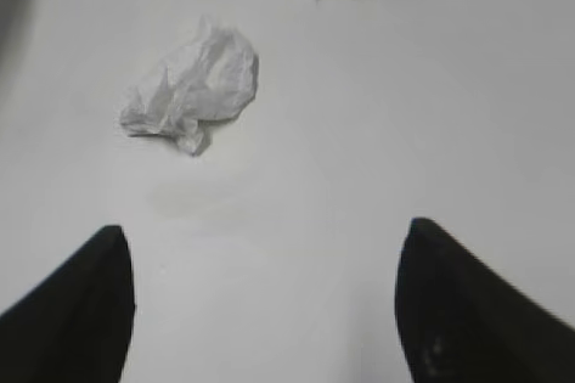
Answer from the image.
Does the paper @ (203, 83) appear on the left or right relative to the tool tip? Tell me briefly.
Answer:
Easy: left.
Estimate the distance between the camera and the paper @ (203, 83). Measure in mm. Answer in a sentence.
Answer:
That's 284 millimeters.
